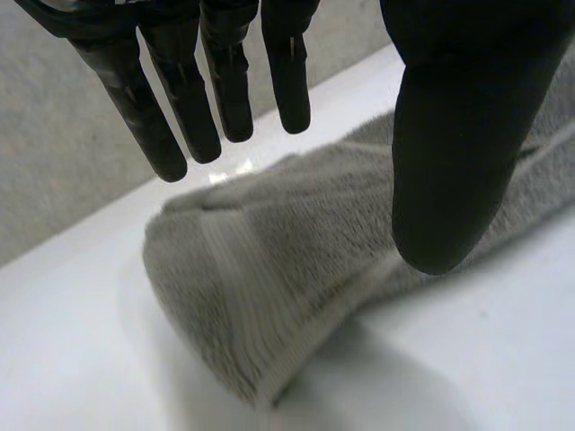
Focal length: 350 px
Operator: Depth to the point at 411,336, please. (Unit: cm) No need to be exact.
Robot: It's about 28 centimeters away.
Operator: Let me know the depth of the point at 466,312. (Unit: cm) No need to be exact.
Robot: About 28 centimeters from the camera.
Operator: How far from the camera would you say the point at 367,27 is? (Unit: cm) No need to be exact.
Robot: Depth: 79 centimeters.
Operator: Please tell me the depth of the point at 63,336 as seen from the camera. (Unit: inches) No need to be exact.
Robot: Its depth is about 14 inches.
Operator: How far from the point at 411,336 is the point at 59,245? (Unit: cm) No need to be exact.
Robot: It's about 49 centimeters.
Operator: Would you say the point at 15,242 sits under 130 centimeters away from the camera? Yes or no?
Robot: Yes
